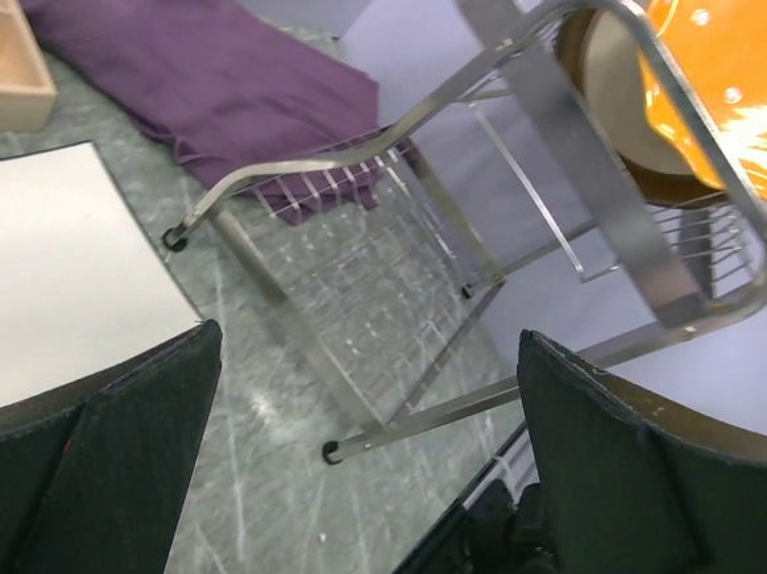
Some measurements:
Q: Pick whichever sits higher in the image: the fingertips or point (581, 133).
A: point (581, 133)
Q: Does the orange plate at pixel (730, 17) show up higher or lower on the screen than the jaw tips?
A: higher
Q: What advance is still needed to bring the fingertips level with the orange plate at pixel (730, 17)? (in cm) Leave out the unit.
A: 25.1
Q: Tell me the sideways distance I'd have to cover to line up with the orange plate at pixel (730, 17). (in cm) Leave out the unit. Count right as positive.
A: 21.7
